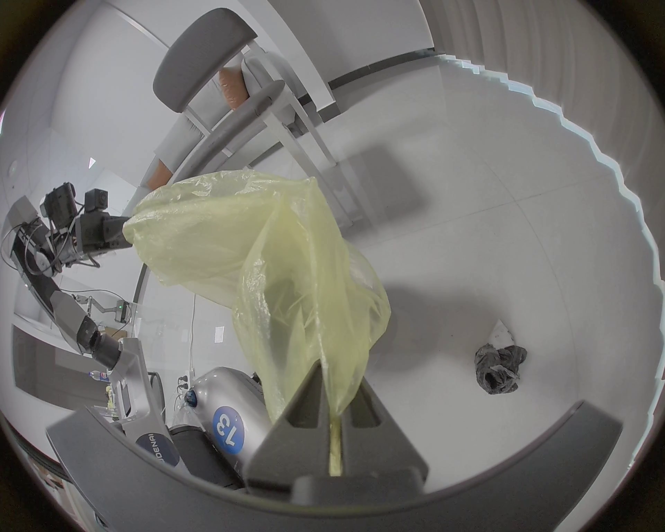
### Please verify whether the lens is less than 70cm from point x=483, y=190.
(1) Yes
(2) No
(1) Yes

### Please estimate how far point x=272, y=116 lies from point x=491, y=320.
(1) 40.0cm
(2) 62.9cm
(2) 62.9cm

### how far away is point x=179, y=344 from the camera in this shot
(1) 89.1cm
(2) 51.3cm
(1) 89.1cm

### Along the viewing direction, how far away is point x=258, y=148?
(1) 32.3cm
(2) 19.9cm
(3) 52.3cm
(1) 32.3cm

### From this vantage point, how far off is point x=182, y=354?
(1) 55.6cm
(2) 84.3cm
(2) 84.3cm

### What's the depth to point x=447, y=341?
(1) 17.9cm
(2) 35.1cm
(2) 35.1cm

### What distance is point x=491, y=320 from the camera at?
(1) 16.6cm
(2) 31.6cm
(2) 31.6cm

